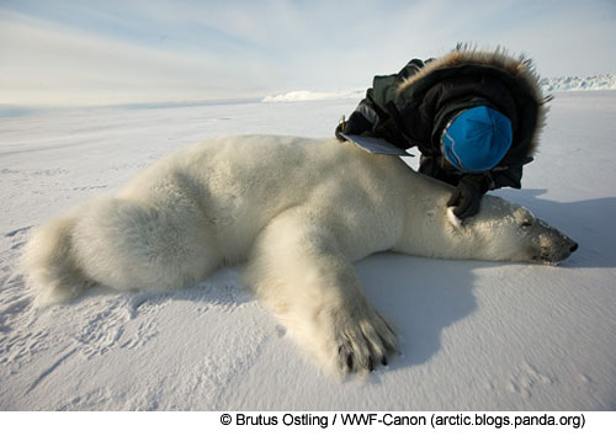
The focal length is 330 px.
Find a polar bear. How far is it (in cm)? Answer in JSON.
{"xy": [279, 235], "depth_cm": 100.1}
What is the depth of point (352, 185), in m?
1.120
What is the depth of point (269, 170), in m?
1.103
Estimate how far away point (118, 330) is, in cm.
83.0
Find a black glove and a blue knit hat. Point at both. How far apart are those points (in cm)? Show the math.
Black glove: pixel (468, 196), depth ≈ 108.3 cm
Blue knit hat: pixel (477, 139), depth ≈ 91.2 cm
Offset across the image ≈ 15.5 cm
Depth offset = 108.3 − 91.2 = 17.1 cm
Distance = √(offset across the image² + depth offset²) = √(15.5² + 17.1²) = 23.1 cm
